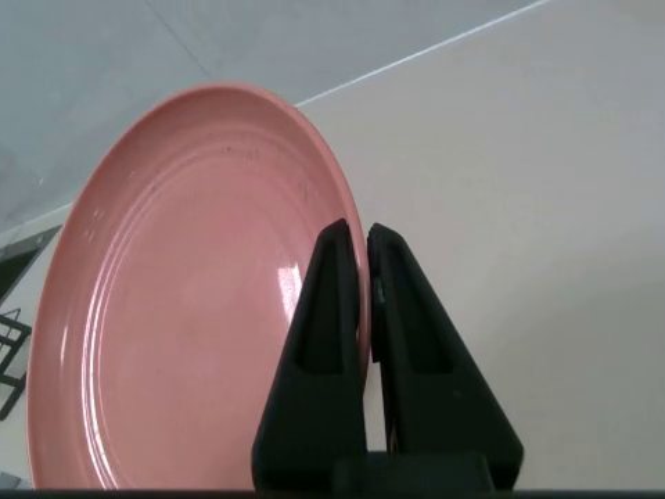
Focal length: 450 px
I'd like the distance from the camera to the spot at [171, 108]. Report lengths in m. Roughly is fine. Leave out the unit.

0.16

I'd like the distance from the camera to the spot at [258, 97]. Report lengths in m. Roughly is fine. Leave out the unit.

0.14

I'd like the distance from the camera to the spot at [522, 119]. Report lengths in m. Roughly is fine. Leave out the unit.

0.41

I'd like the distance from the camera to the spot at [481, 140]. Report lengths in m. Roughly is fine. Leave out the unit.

0.42

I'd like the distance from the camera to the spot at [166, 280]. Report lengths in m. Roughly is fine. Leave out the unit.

0.17

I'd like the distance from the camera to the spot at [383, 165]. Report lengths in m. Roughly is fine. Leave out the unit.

0.48

